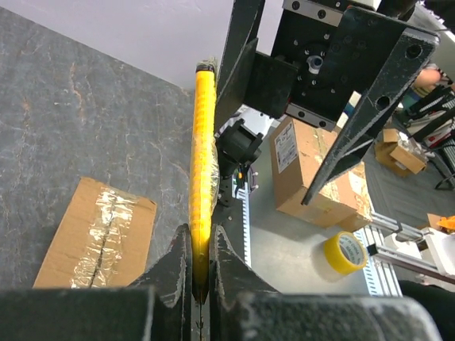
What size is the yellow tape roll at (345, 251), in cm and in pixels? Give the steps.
Physical size ≈ 9.0 cm
Opposite edges: (334, 236), (355, 270)
Apparent size = sqrt((355 - 334)^2 + (270 - 236)^2) = 40 px
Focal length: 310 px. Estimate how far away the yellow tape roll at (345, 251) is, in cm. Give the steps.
Depth = focal length * physical size / apparent size = 310 * 9.0 / 40 = 69.8 cm
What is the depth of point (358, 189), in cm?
82.9
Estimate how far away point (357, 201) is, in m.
0.767
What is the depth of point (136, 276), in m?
0.376
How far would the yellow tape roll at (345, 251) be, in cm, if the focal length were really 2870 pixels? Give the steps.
Depth = focal length * physical size / apparent size = 2870 * 9.0 / 40 = 645.8 cm
